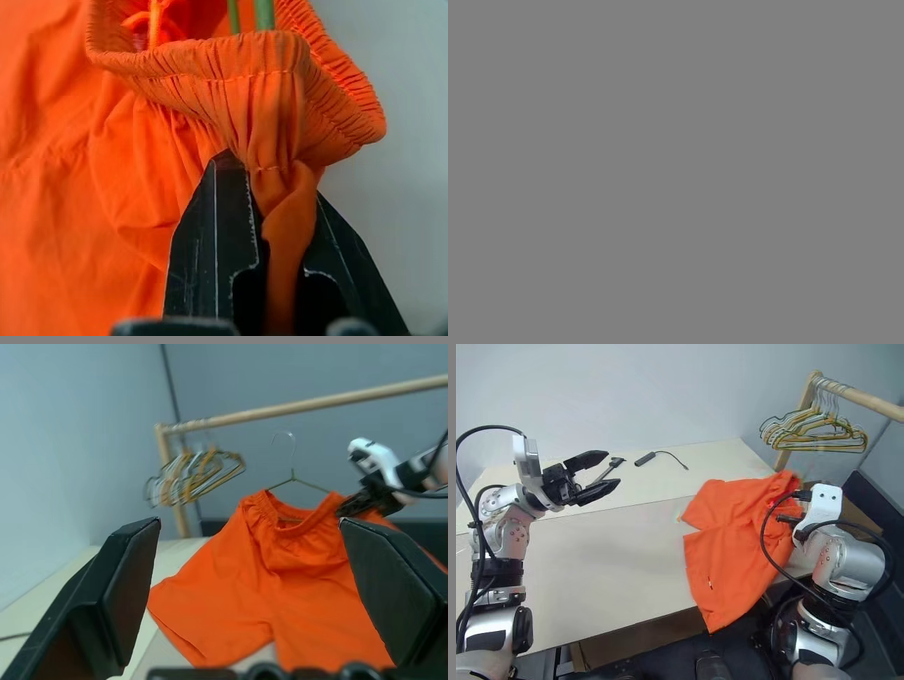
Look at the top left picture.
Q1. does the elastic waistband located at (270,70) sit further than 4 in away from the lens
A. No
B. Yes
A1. A.

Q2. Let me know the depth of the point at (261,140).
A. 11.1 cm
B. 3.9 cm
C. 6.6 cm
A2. C.

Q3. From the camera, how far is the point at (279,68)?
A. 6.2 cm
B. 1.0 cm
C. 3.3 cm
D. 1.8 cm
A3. A.

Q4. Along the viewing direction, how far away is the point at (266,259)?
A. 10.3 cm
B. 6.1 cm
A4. B.

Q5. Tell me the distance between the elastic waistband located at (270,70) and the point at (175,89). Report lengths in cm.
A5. 2.6 cm

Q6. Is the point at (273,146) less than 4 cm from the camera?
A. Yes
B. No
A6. B.

